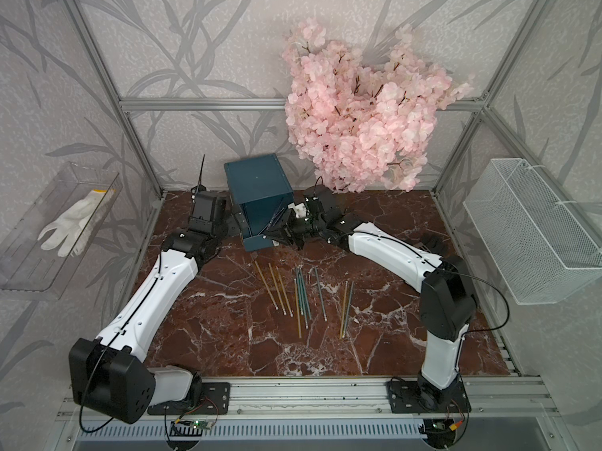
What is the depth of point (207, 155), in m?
1.14
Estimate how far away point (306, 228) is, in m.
0.73
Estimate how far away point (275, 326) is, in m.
0.87
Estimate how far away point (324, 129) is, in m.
0.74
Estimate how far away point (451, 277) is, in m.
0.54
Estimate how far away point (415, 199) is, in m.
1.21
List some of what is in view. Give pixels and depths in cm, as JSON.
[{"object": "green pencil beside yellow", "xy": [344, 330], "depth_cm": 86.0}, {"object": "yellow pencil", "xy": [346, 283], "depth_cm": 96.0}, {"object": "pink blossom artificial tree", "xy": [359, 129], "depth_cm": 63.5}, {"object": "white glove", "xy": [74, 227], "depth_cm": 69.0}, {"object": "green pencil bundle", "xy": [302, 291], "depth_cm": 93.7}]
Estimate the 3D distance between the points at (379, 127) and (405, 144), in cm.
9.3
